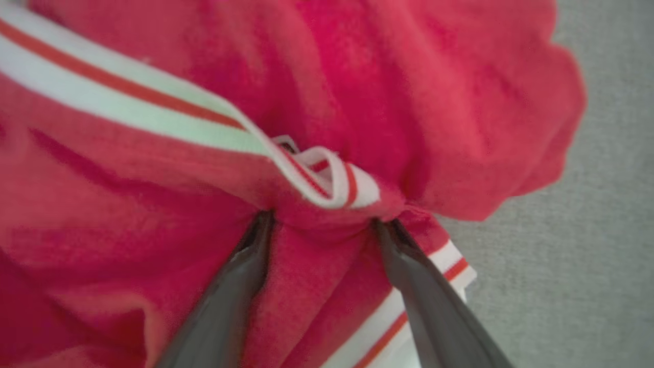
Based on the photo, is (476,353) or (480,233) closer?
(476,353)

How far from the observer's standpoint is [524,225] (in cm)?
11.5

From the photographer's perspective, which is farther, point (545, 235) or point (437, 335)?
point (545, 235)

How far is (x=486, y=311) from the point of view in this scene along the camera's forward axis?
0.111 metres

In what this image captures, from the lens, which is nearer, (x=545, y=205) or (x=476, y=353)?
(x=476, y=353)

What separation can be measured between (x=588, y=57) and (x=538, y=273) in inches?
4.71

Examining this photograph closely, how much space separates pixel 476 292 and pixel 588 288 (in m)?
0.058

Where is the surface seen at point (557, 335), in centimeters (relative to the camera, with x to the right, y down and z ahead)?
(10.8, 7.4, 11.1)

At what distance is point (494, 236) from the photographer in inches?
4.51

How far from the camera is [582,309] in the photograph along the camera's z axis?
11.2 centimetres

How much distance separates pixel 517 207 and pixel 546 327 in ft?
0.186

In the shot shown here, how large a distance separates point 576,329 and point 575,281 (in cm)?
2.3

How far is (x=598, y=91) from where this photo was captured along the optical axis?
0.126m

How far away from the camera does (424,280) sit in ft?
0.225

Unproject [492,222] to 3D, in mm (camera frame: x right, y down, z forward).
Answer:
(78, 21, 115)

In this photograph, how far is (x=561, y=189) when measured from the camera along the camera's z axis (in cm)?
11.8

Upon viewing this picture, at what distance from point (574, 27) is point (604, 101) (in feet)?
0.148

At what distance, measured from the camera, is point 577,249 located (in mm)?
115

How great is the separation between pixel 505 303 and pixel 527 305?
0.011 m

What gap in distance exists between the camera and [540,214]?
11.6cm

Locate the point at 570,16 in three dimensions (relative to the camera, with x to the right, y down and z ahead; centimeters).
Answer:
(13.9, -9.0, 13.3)
